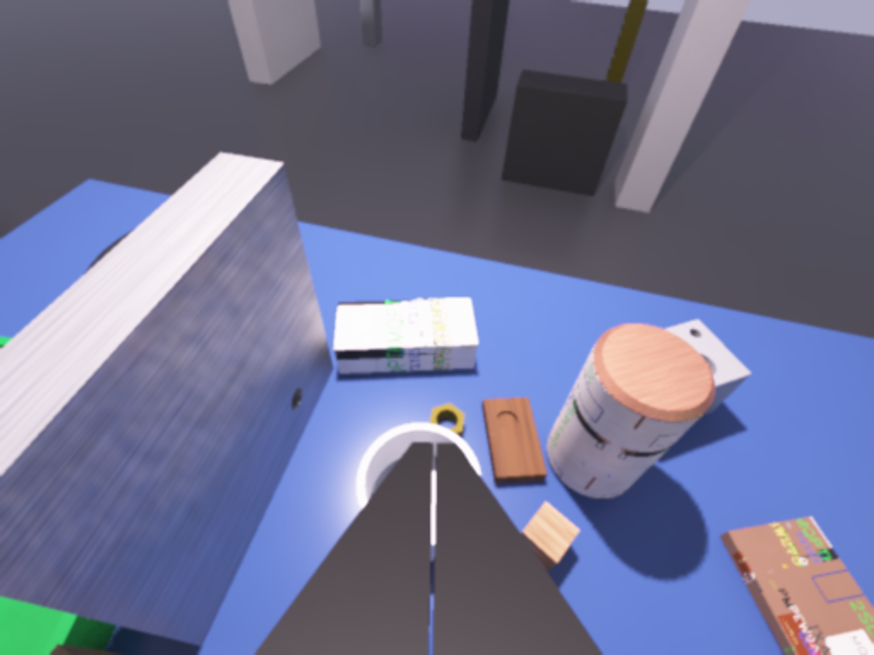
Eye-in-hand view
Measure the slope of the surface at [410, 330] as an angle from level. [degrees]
0 degrees
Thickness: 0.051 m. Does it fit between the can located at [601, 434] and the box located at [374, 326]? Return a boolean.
true
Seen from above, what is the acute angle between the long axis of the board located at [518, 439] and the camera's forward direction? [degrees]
7 degrees
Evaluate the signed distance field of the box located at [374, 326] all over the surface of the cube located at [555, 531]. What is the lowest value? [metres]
0.128 m
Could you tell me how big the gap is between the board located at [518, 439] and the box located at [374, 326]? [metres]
0.038 m
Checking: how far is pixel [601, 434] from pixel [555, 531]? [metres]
0.072 m
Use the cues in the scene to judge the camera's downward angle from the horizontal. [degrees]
50 degrees
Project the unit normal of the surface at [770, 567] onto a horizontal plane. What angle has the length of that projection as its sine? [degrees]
0 degrees
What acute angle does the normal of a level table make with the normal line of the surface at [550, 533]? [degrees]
0 degrees
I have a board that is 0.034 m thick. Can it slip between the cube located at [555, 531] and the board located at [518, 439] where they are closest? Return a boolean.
false
